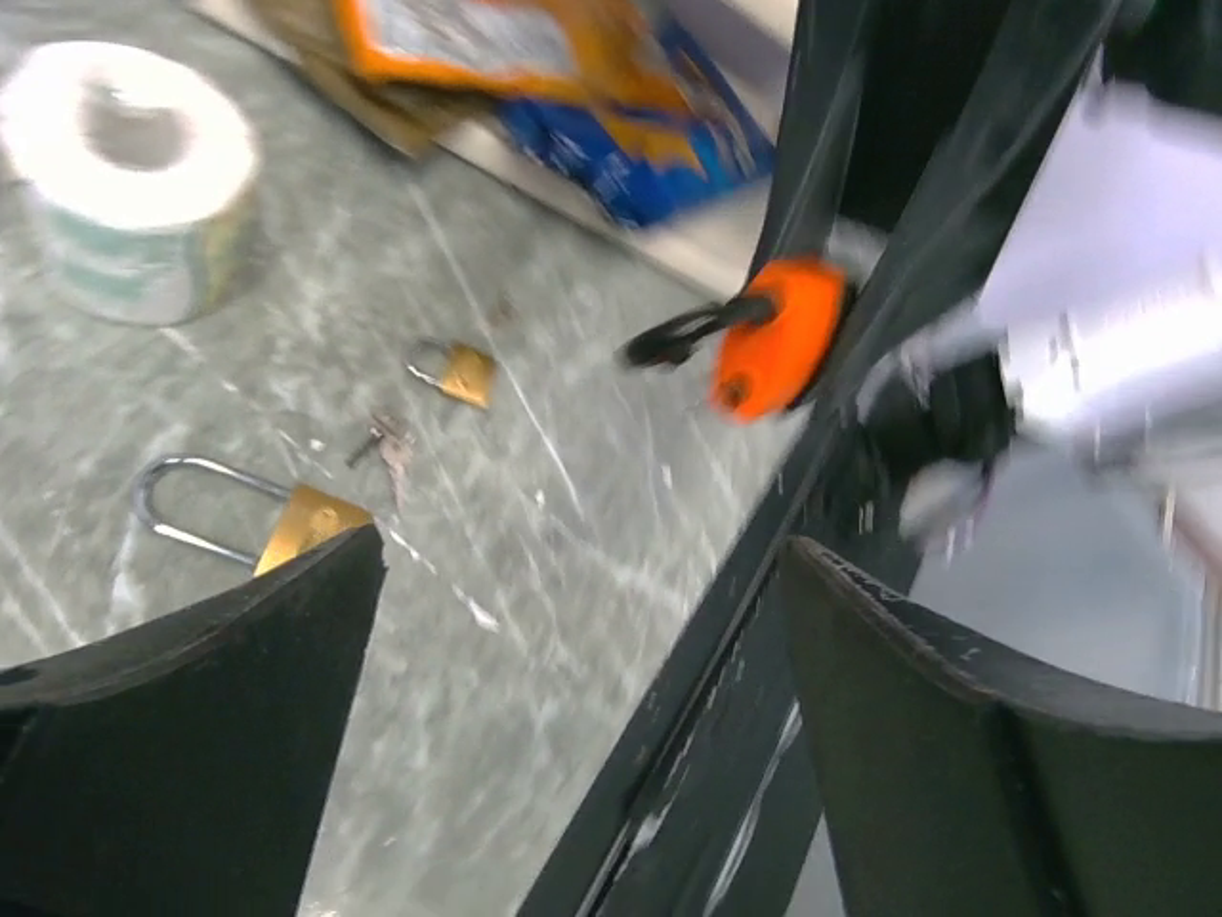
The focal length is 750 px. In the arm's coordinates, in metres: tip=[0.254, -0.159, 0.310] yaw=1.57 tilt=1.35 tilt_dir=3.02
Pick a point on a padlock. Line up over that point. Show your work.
Padlock: pixel (316, 516)
Spot straight below the gripper: (325, 704)
Offset right in the picture ≈ -0.023 m
Offset up in the picture ≈ 0.094 m
Picture right, in the arm's axes = (cos(yaw), sin(yaw)) = (cos(1.57), sin(1.57)) = (0.001, 1.000)
Picture up, in the arm's axes = (-sin(yaw), cos(yaw)) = (-1.000, 0.001)
Move = offset right × picture right + offset up × picture up = -0.023 × (0.001, 1.000) + 0.094 × (-1.000, 0.001) = (-0.094, -0.023) m
New position = tip + move = (0.254, -0.159) + (-0.094, -0.023) = (0.160, -0.182) m
Distance to move = √((-0.094)² + (-0.023)²) = 0.097 m
Lined up before moving (within 0.02 m)? 0.097 ≥ 0.02, so no
